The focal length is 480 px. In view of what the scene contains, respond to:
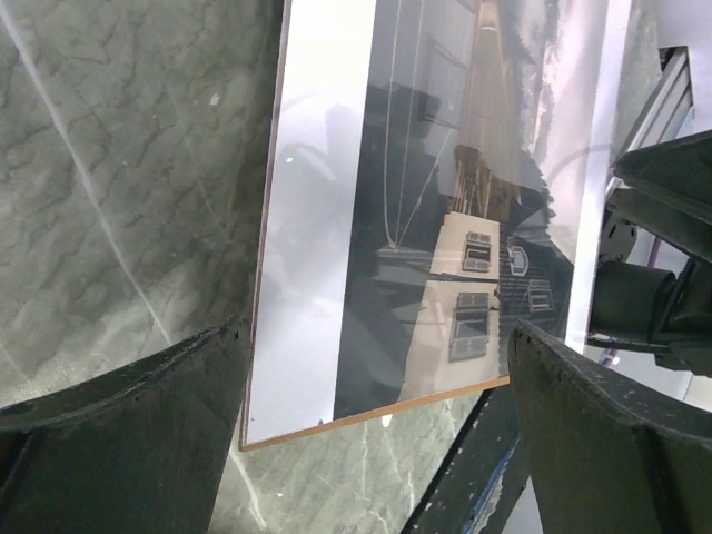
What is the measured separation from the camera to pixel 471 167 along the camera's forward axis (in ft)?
0.804

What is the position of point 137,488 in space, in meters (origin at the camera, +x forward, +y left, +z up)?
(0.087, 0.038, -0.039)

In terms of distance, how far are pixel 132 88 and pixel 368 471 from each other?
214 mm

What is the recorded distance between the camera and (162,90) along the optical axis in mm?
163

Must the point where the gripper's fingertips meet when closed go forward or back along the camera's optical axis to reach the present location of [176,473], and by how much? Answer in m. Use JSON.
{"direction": "back", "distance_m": 0.047}

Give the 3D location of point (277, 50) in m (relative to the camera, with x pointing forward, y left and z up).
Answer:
(0.185, 0.029, 0.082)

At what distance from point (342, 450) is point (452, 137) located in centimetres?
16.7

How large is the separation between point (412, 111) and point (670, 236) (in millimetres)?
191

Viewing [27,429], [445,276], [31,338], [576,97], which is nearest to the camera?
[27,429]

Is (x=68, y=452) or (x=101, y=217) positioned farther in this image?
(x=101, y=217)

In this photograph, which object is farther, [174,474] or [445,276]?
[445,276]

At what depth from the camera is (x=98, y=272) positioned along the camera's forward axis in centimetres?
16.1

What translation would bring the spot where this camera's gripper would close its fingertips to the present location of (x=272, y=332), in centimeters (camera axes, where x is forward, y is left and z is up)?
(2.4, 3.7, -0.5)

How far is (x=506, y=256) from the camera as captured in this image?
27.2 centimetres

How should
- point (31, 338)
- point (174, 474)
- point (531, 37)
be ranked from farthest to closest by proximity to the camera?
point (531, 37) > point (31, 338) > point (174, 474)

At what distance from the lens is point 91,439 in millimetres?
74

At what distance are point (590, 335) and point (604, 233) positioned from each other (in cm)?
8.8

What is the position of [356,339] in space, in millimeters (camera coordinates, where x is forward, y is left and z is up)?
(200, -1, -30)

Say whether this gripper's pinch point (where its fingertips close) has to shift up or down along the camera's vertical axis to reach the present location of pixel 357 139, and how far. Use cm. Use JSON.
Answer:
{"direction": "up", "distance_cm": 7.0}

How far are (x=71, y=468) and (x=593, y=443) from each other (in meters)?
0.082

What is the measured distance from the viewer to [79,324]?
160 millimetres

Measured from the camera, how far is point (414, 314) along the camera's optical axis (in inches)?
8.77

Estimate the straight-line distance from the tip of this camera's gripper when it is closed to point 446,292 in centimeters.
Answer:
9.7

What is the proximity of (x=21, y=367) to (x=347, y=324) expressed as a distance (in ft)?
0.350

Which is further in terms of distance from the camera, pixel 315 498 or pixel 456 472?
pixel 456 472

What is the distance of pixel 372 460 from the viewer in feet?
0.866

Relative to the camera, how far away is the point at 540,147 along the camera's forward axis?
288mm
